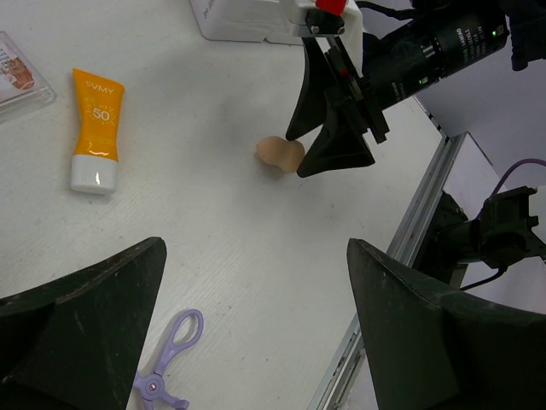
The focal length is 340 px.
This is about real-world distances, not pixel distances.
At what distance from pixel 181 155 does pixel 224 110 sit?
0.082m

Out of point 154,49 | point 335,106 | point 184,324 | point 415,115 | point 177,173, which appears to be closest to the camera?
point 335,106

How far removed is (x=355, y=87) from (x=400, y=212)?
0.980 ft

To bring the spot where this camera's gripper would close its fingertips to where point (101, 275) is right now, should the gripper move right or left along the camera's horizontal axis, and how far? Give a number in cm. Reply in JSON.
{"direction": "left", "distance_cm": 4.3}

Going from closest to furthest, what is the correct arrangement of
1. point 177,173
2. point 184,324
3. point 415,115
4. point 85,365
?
point 85,365 < point 184,324 < point 177,173 < point 415,115

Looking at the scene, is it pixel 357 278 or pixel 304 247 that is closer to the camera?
pixel 357 278

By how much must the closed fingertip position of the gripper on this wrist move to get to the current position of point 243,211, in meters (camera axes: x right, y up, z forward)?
(-0.020, 0.013, 0.215)

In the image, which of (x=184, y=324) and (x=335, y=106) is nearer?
(x=335, y=106)

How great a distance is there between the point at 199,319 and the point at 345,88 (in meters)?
0.234

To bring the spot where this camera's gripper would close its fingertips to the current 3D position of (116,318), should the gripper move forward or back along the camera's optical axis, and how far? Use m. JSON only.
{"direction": "back", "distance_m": 0.045}

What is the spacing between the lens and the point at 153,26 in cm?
36.6

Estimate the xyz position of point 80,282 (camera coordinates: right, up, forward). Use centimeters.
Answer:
(-5.2, -2.1, 9.3)

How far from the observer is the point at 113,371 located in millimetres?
103

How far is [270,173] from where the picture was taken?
397 mm

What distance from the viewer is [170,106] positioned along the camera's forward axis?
13.84 inches

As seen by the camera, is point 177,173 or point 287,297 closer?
point 177,173

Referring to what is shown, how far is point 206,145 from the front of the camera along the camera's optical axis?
0.362 m

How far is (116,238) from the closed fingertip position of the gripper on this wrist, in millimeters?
189

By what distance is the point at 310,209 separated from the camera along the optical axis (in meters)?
0.415

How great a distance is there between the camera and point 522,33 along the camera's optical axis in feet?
0.758

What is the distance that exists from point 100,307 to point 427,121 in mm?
662

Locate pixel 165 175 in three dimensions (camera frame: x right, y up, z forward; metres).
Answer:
(-0.099, 0.032, 0.329)

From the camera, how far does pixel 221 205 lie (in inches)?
13.87

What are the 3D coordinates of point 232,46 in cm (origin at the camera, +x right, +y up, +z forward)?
(-4.3, 20.3, 41.9)

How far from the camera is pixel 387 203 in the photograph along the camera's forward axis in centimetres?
49.7

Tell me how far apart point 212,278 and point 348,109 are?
197 millimetres

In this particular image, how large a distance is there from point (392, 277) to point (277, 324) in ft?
0.898
